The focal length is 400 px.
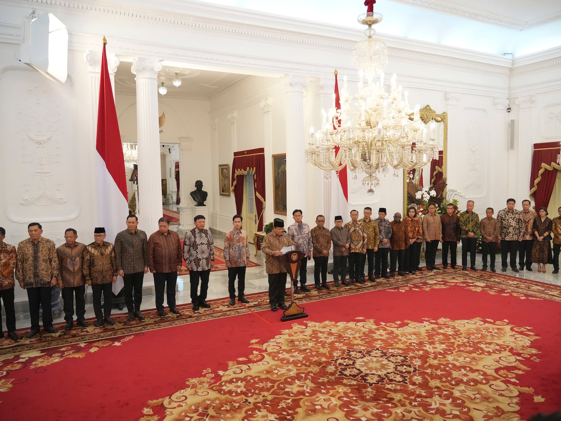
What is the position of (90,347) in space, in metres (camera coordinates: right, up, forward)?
(-2.28, -1.65, 4.85)

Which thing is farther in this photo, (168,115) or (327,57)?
(168,115)

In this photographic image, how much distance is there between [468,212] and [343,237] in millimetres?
3082

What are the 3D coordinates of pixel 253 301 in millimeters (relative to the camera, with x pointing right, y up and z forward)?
(-442, -1497, 6610)

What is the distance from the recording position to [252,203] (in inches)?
463

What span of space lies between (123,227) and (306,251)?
10.2 ft

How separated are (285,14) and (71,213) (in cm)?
549

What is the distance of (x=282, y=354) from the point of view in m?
4.60

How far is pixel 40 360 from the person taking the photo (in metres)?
4.52

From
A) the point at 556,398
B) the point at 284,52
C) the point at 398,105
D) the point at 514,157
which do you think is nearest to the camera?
the point at 556,398

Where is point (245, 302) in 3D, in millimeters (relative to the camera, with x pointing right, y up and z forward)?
(-570, -1500, 6514)

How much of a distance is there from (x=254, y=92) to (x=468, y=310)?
7595 mm

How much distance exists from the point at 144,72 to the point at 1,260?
11.9 ft

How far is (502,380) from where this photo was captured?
397 centimetres

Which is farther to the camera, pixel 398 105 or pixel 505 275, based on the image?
pixel 505 275

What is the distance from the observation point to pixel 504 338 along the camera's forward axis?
16.3 ft

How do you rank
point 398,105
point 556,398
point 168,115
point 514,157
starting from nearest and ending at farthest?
1. point 556,398
2. point 398,105
3. point 514,157
4. point 168,115

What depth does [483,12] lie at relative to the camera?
8.86 metres

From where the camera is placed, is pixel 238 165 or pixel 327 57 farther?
pixel 238 165

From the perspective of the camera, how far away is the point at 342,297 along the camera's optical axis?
6790 mm

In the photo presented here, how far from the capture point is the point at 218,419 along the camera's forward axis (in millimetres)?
3396

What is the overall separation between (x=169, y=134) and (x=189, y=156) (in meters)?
0.96

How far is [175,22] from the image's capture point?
22.7 feet
